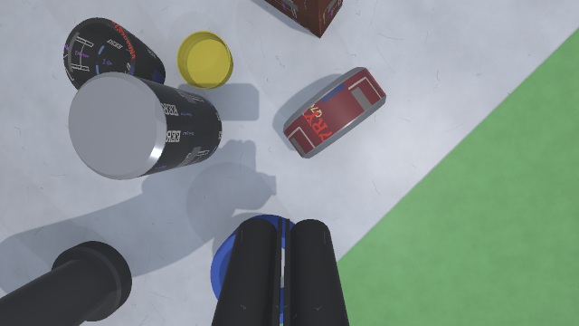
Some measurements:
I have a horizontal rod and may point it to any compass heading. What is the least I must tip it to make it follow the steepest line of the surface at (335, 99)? 7°
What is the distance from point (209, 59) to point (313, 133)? 0.15 meters
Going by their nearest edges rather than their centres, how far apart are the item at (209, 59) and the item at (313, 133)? 0.08 meters
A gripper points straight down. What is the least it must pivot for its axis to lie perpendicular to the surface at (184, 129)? 90°
